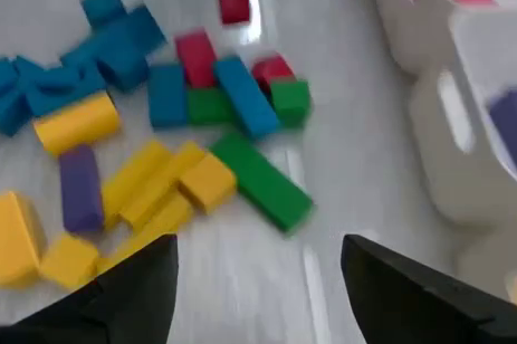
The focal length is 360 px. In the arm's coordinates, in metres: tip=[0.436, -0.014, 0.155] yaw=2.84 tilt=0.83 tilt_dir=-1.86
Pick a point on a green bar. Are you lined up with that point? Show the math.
Green bar: pixel (268, 189)
Going straight down, the gripper lands at: (240, 318)
Gap right in the picture ≈ 0.022 m
Gap up in the picture ≈ 0.087 m
Picture right, in the arm's axes = (cos(yaw), sin(yaw)) = (cos(2.84), sin(2.84)) = (-0.955, 0.297)
Picture up, in the arm's axes = (-sin(yaw), cos(yaw)) = (-0.297, -0.955)
Move = gap right × picture right + gap up × picture up = 0.022 × (-0.955, 0.297) + 0.087 × (-0.297, -0.955) = (-0.047, -0.077) m
Goal = tip + move = (0.436, -0.014) + (-0.047, -0.077) = (0.389, -0.091) m
Length of the move = √((-0.047)² + (-0.077)²) = 0.090 m
Lined up (within 0.02 m)? 0.090 ≥ 0.02, so no
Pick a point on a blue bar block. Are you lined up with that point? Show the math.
Blue bar block: pixel (256, 112)
Going straight down, the gripper lands at: (240, 318)
Gap right in the picture ≈ 0.015 m
Gap up in the picture ≈ 0.144 m
Picture right, in the arm's axes = (cos(yaw), sin(yaw)) = (cos(2.84), sin(2.84)) = (-0.955, 0.297)
Picture up, in the arm's axes = (-sin(yaw), cos(yaw)) = (-0.297, -0.955)
Move = gap right × picture right + gap up × picture up = 0.015 × (-0.955, 0.297) + 0.144 × (-0.297, -0.955) = (-0.057, -0.133) m
Goal = tip + move = (0.436, -0.014) + (-0.057, -0.133) = (0.379, -0.147) m
Length of the move = √((-0.057)² + (-0.133)²) = 0.145 m
Lined up (within 0.02 m)? 0.145 ≥ 0.02, so no
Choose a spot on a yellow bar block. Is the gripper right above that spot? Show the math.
Yellow bar block: pixel (84, 122)
Going straight down, the gripper lands at: (240, 318)
Gap right in the picture ≈ -0.116 m
Gap up in the picture ≈ 0.137 m
Picture right, in the arm's axes = (cos(yaw), sin(yaw)) = (cos(2.84), sin(2.84)) = (-0.955, 0.297)
Picture up, in the arm's axes = (-sin(yaw), cos(yaw)) = (-0.297, -0.955)
Move = gap right × picture right + gap up × picture up = -0.116 × (-0.955, 0.297) + 0.137 × (-0.297, -0.955) = (0.070, -0.165) m
Goal = tip + move = (0.436, -0.014) + (0.070, -0.165) = (0.506, -0.179) m
Length of the move = √(0.070² + (-0.165)²) = 0.179 m
Lined up (within 0.02 m)? 0.179 ≥ 0.02, so no
